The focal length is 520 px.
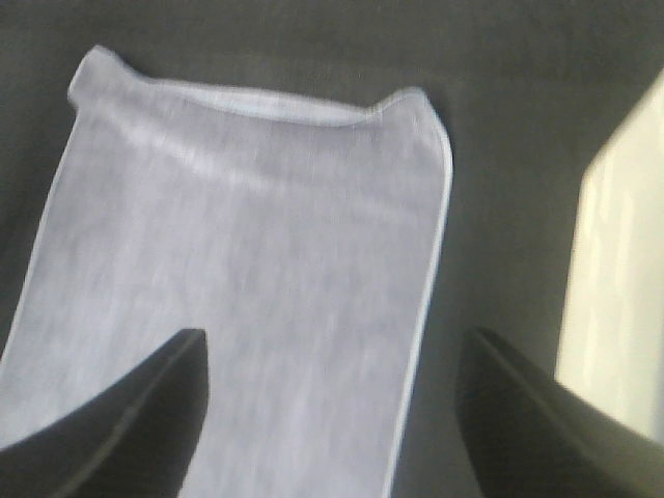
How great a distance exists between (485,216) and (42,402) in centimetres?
37.8

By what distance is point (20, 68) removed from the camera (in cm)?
47.7

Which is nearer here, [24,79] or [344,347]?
[344,347]

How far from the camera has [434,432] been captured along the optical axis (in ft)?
1.225

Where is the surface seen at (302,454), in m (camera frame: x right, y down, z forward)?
(-0.022, 0.164, 0.383)

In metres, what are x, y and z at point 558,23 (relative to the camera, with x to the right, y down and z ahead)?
(0.176, -0.162, 0.408)

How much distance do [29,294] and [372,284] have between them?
286 mm

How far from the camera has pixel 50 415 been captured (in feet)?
1.362

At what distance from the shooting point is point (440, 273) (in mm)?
392

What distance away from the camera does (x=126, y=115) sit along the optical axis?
454 millimetres

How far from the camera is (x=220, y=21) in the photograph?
45.4 centimetres

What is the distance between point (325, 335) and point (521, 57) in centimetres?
26.5

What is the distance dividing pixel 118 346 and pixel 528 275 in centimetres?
32.2

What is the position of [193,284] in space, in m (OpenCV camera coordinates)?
(-0.112, 0.043, 0.418)

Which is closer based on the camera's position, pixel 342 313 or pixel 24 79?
pixel 342 313

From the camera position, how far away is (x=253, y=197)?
42.4 cm

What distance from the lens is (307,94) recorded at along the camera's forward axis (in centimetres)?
43.2

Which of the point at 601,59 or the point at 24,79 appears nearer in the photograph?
the point at 601,59

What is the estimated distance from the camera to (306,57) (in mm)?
437

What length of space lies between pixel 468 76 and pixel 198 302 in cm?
28.0

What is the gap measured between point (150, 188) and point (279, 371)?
0.613ft
